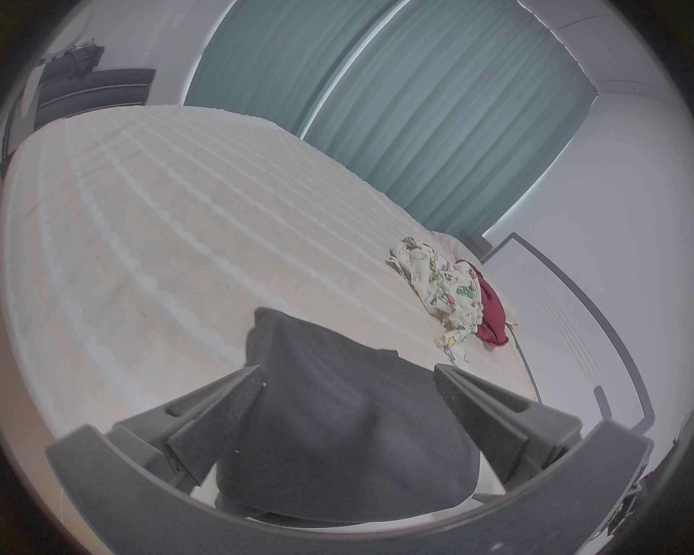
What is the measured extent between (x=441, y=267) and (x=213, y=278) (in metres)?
0.494

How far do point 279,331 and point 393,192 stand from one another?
1.560 meters

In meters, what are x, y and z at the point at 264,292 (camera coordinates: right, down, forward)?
(-0.094, 0.017, 0.204)

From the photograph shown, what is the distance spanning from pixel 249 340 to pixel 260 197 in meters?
0.285

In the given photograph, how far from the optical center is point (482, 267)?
1184 millimetres

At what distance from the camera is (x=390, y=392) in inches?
6.52

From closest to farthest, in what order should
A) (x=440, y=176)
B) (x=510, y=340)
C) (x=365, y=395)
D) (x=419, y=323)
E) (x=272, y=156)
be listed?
(x=365, y=395)
(x=419, y=323)
(x=272, y=156)
(x=510, y=340)
(x=440, y=176)

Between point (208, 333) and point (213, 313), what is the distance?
0.021 meters

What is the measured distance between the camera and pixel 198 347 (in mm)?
127

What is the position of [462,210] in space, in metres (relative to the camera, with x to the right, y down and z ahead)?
(1.018, -0.593, 1.435)

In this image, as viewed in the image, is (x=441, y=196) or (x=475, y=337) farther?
(x=441, y=196)

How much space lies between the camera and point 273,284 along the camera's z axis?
219 millimetres

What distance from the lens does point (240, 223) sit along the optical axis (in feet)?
0.831

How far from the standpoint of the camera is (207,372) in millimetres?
119

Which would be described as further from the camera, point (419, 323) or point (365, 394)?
point (419, 323)

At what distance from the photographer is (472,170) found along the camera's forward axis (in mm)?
1210

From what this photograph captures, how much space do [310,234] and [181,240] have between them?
21.1 centimetres

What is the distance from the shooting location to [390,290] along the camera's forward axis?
369 millimetres

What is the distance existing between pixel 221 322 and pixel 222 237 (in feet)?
0.408

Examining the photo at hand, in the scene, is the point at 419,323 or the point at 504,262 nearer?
the point at 419,323

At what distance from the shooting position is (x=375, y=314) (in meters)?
0.291

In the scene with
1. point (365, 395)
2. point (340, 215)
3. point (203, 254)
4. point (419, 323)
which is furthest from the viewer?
point (340, 215)

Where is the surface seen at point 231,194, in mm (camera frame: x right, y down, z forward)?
(-203, -149, 285)
